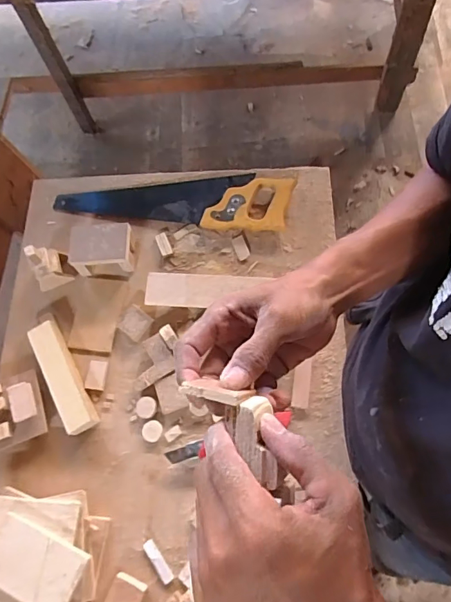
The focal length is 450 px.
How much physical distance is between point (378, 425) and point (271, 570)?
0.21 m

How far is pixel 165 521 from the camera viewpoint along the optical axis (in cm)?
63.2

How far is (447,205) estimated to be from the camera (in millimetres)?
393

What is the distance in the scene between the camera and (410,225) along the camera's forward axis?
392mm

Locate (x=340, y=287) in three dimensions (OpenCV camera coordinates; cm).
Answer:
(9.5, -1.3, 36.5)

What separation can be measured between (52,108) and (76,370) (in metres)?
1.40

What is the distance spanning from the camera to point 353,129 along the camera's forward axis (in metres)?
1.61

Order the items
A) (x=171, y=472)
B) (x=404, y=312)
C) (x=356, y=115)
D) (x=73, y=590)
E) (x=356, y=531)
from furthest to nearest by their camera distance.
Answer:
(x=356, y=115), (x=171, y=472), (x=73, y=590), (x=404, y=312), (x=356, y=531)

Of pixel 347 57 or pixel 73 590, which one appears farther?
pixel 347 57

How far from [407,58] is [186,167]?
2.829 feet

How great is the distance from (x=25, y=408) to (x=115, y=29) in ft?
6.06

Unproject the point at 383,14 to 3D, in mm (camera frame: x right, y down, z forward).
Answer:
(677, -1222, 1752)

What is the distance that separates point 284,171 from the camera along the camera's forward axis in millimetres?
746

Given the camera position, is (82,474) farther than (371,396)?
Yes

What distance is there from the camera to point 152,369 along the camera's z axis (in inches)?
26.22

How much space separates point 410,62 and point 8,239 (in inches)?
52.12

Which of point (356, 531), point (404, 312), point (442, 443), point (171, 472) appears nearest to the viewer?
point (356, 531)

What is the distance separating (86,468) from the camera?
0.66m

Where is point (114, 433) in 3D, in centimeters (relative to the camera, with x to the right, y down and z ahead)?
(-15.6, 18.5, 67.3)

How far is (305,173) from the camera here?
74.2 cm

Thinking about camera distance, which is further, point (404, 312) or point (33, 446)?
point (33, 446)

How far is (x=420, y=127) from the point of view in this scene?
1.53 m

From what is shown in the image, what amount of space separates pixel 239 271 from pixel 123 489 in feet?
1.14
